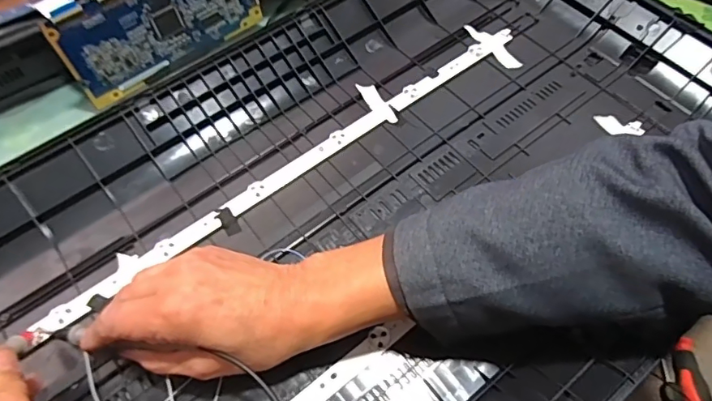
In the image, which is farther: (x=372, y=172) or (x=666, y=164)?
(x=372, y=172)

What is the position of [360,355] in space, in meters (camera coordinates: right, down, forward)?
(0.003, 0.109, 0.355)

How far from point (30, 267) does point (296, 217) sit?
0.211m

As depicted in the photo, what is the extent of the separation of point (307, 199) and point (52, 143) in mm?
216

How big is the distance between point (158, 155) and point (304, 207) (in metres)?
0.138

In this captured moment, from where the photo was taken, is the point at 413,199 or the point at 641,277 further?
the point at 413,199

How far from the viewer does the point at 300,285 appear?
1.068 ft

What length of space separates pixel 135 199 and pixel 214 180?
6.6cm

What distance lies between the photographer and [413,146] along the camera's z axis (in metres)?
0.446

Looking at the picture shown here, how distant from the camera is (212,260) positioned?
0.321 m

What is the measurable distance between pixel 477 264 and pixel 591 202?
7.1 centimetres

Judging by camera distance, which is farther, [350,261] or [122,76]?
[122,76]

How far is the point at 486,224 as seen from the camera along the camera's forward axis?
296 millimetres

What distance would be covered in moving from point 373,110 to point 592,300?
0.260 m

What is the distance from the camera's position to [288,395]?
348mm

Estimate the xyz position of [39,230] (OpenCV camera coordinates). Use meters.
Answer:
(-0.253, 0.024, 0.406)

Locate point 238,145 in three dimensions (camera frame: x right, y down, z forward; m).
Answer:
(-0.107, -0.050, 0.455)

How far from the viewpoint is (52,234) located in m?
0.407

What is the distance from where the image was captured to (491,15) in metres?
0.528

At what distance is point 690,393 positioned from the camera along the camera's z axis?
594 millimetres

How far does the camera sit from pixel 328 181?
43.1 centimetres

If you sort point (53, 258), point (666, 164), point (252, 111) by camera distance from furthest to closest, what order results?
point (252, 111), point (53, 258), point (666, 164)

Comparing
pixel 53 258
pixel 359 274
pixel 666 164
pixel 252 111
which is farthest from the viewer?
pixel 252 111
